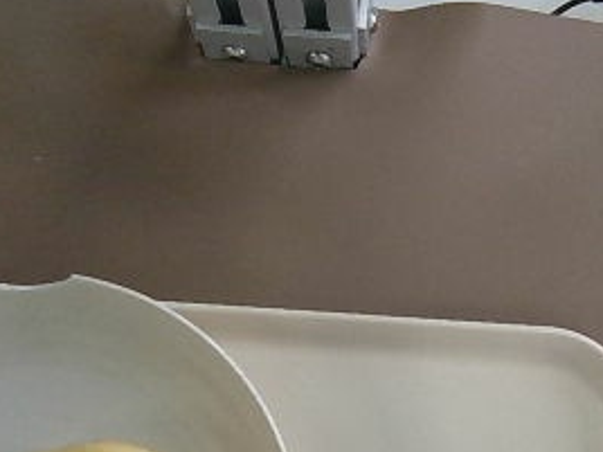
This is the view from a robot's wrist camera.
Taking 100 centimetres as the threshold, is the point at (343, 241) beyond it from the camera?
No
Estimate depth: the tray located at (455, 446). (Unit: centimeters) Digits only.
36.2
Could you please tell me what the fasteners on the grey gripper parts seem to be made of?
Shiny metal
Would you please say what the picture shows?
The picture shows a pale, bowl-like container and a cream tray on a brown surface, with grey gripper parts at the top edge.
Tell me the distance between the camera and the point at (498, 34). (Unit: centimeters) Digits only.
42.0
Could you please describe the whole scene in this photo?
A brown surface fills most of the view, with a pale, round-edged container at the lower left and a cream tray with a rounded corner beside it. A bit of something yellowish shows inside the container at the bottom edge. At the top, two grey gripper parts with screws are visible, along with a piece of dark cable in the corner.
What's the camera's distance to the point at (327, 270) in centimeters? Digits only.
39.1
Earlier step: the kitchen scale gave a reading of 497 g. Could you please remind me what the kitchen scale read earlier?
The kitchen scale read 497 g.
